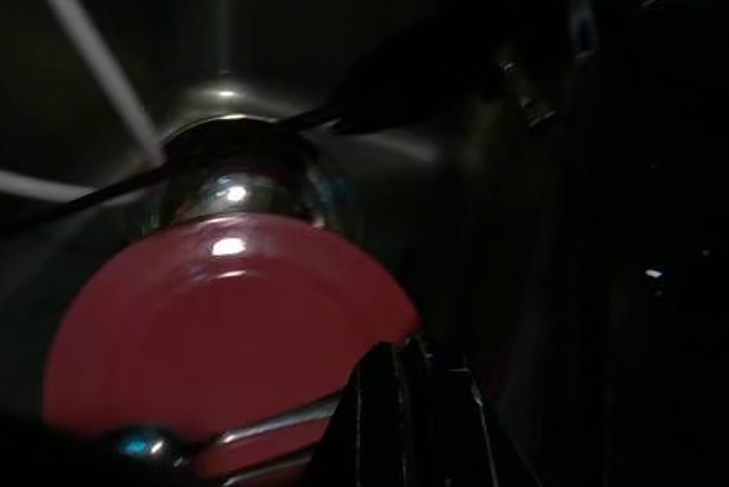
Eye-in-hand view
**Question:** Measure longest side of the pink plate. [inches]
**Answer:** Approximately 8.1 in.

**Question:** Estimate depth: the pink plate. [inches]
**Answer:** Approximately 15.1 in.

